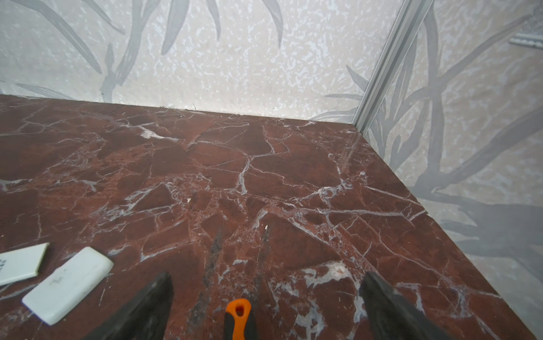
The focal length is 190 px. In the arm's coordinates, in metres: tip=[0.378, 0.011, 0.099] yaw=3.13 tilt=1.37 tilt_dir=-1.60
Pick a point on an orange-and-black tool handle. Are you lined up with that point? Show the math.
Orange-and-black tool handle: pixel (239, 315)
Where the gripper would land if lowered straight down: (251, 328)
Offset right in the image: about -0.010 m
Offset up in the image: about 0.009 m
Image right, in the arm's axes = (cos(yaw), sin(yaw)) = (cos(3.13), sin(3.13)) = (-1.000, 0.012)
Image up, in the arm's axes = (-sin(yaw), cos(yaw)) = (-0.012, -1.000)
Move = offset right * image right + offset up * image up = -0.010 * (-1.000, 0.012) + 0.009 * (-0.012, -1.000) = (0.010, -0.009) m
Goal = tip + move = (0.378, 0.011) + (0.010, -0.009) = (0.388, 0.002) m
Length of the move = sqrt(0.010^2 + (-0.009)^2) = 0.013 m
Lined up (within 0.02 m)? 0.013 < 0.02, so yes
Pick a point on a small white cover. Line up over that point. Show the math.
Small white cover: pixel (68, 284)
Where the gripper would land if lowered straight down: (251, 328)
Offset right in the image: about -0.150 m
Offset up in the image: about 0.027 m
Image right, in the arm's axes = (cos(yaw), sin(yaw)) = (cos(3.13), sin(3.13)) = (-1.000, 0.012)
Image up, in the arm's axes = (-sin(yaw), cos(yaw)) = (-0.012, -1.000)
Move = offset right * image right + offset up * image up = -0.150 * (-1.000, 0.012) + 0.027 * (-0.012, -1.000) = (0.150, -0.029) m
Goal = tip + move = (0.378, 0.011) + (0.150, -0.029) = (0.528, -0.018) m
Length of the move = sqrt(0.150^2 + (-0.029)^2) = 0.153 m
Lined up before moving (within 0.02 m)? 0.153 >= 0.02, so no
